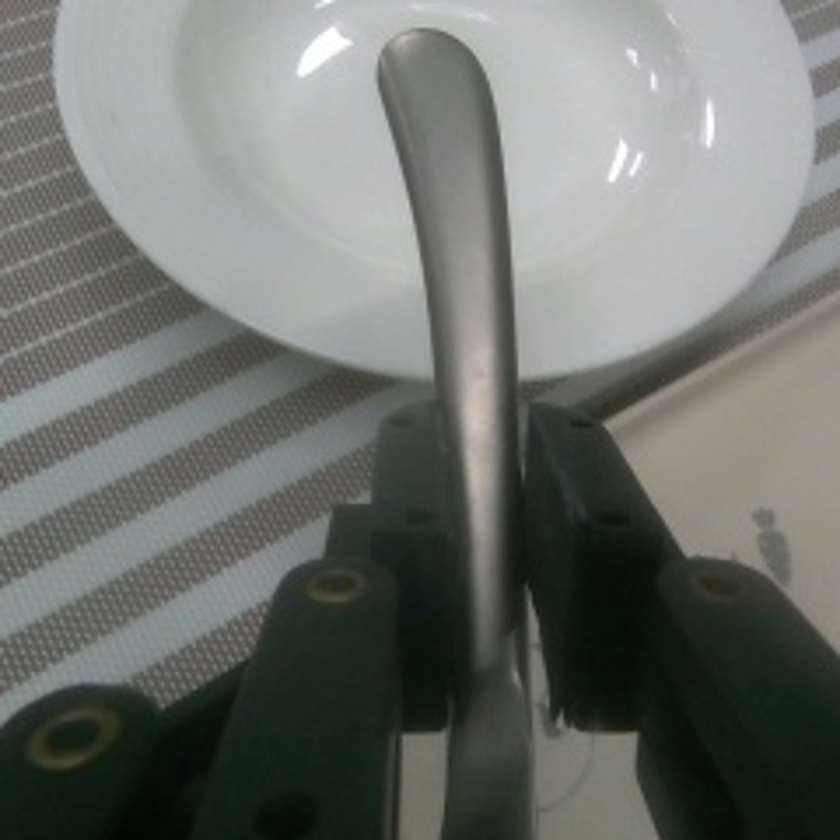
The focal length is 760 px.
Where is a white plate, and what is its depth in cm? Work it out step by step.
Position in the image: (225, 124)
Edge pixels: (96, 188), (803, 188)
Size in pixels = 803 - 96 = 707 px
Real size ≈ 18.2 cm
Depth = focal length * real size / size in pixels = 760 * 18.2 / 707 = 19.6 cm
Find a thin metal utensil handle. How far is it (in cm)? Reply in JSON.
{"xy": [432, 78], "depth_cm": 10.8}
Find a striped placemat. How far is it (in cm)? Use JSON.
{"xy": [19, 470], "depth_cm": 18.7}
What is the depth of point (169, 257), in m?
0.176
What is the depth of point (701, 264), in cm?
19.4
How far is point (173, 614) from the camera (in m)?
0.178
